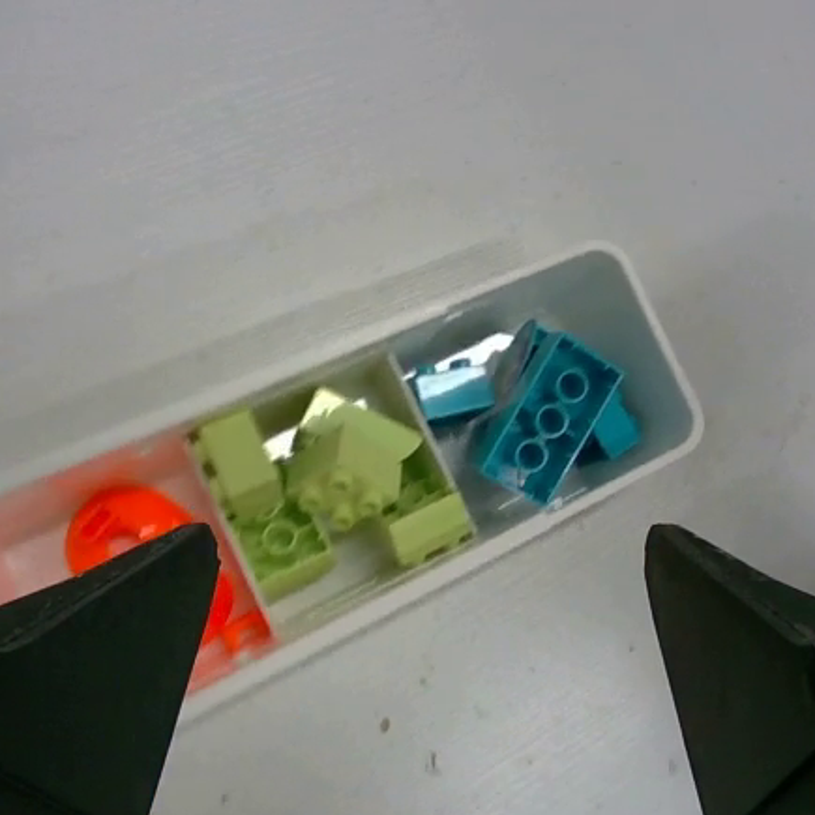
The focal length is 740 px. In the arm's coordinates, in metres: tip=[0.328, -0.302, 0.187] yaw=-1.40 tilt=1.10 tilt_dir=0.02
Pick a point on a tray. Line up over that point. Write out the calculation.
Tray: pixel (675, 375)
Where the gripper would land: (341, 571)
Error right in the picture ~ 0.133 m
Error up in the picture ~ 0.082 m
Picture right, in the arm's axes = (cos(yaw), sin(yaw)) = (cos(-1.40), sin(-1.40)) = (0.170, -0.985)
Picture up, in the arm's axes = (-sin(yaw), cos(yaw)) = (0.985, 0.170)
Move = error right * picture right + error up * picture up = 0.133 * (0.170, -0.985) + 0.082 * (0.985, 0.170) = (0.103, -0.117) m
Target = tip + move = (0.328, -0.302) + (0.103, -0.117) = (0.431, -0.419) m
Distance to move = sqrt(0.103**2 + (-0.117)**2) = 0.156 m
Lined up to begin with (within 0.02 m)? 0.156 >= 0.02, so no
